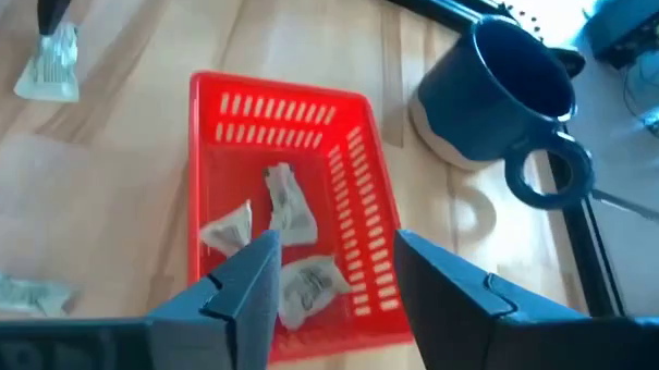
How far to the left or right of where the gripper is pointing is the dark blue mug at x=493, y=99?
Answer:
4.7 in to the right
Question for the scene: gripper goes 10 in ahead in its facing direction — is the dark blue mug at x=493, y=99 still beyond it? (yes/no)
Answer:
no
In order to align with the red latticed bin at x=266, y=123, should the arm translate left or right?
Answer:
left
how far forward must the claw go to be level with the red latticed bin at x=266, y=123
Answer:
5.4 in
